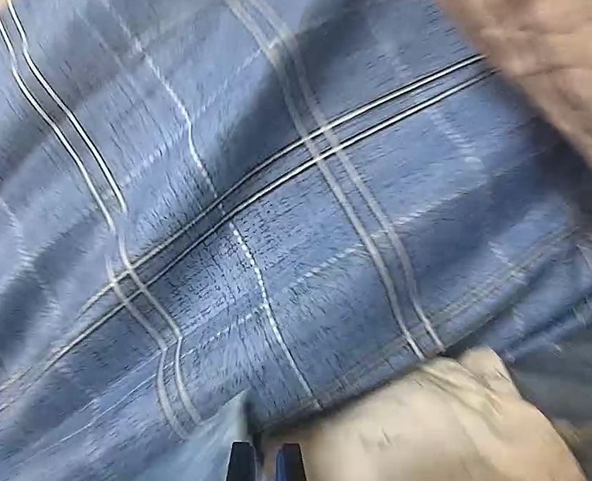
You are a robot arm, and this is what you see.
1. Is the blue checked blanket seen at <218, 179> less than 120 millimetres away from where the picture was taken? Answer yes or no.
No
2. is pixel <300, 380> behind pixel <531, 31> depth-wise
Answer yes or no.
Yes
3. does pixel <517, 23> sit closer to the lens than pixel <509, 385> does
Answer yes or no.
Yes
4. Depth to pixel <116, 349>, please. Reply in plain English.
It's 293 millimetres away.
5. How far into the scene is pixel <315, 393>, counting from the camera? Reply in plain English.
The depth is 266 millimetres.
